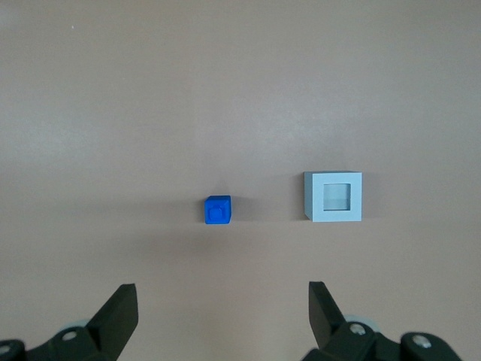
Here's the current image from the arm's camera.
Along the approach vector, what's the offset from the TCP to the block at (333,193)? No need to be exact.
About 15 inches along the axis.
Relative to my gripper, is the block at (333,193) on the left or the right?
Right, that's it.
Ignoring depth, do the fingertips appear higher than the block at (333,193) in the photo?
No.
